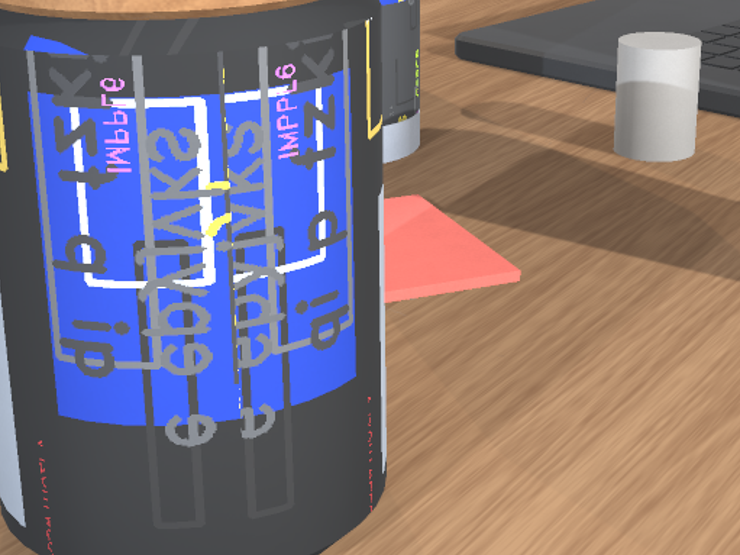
### In this photo, does point <494, 7> lie less than 40 centimeters from the point the shot was taken from? (yes/no)
no

### Could you estimate how far the jar at <175, 232> is from the camera?
28.2 centimeters

### Ranking point <524, 71> and point <48, 200> by distance from the camera, which comes out farther?
point <524, 71>

### Let me know the depth of the cylinder at <656, 96>.
58.1 centimeters

### how far between the jar at <175, 232> and the cylinder at <656, 96>
33.9 centimeters

### Please give distance of point <300, 552> from point <64, 84>.
10.8 centimeters

### Give me the range from the camera to point <354, 351>.
31.3 centimeters

### Can you measure point <494, 7> to point <48, 200>?
62.0 centimeters

